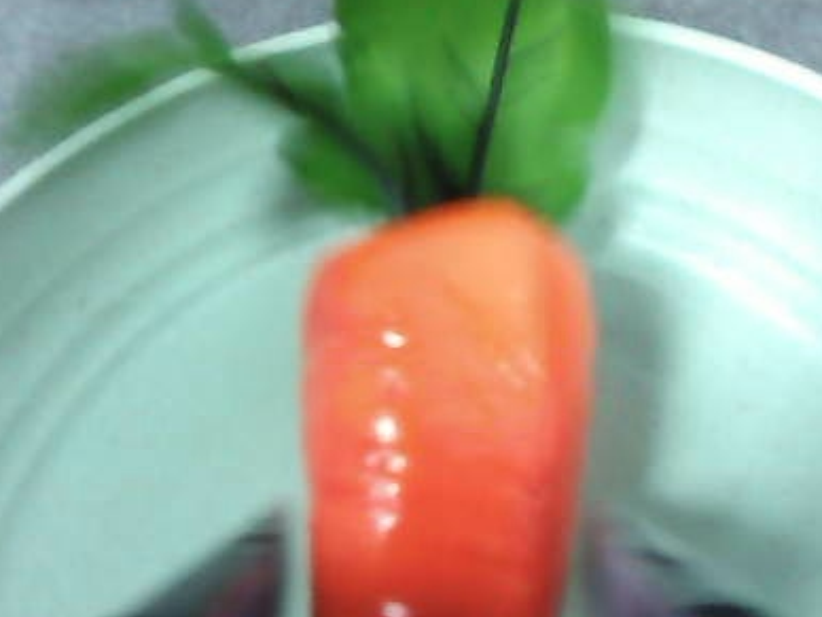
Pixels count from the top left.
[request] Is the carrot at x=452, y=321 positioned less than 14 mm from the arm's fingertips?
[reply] no
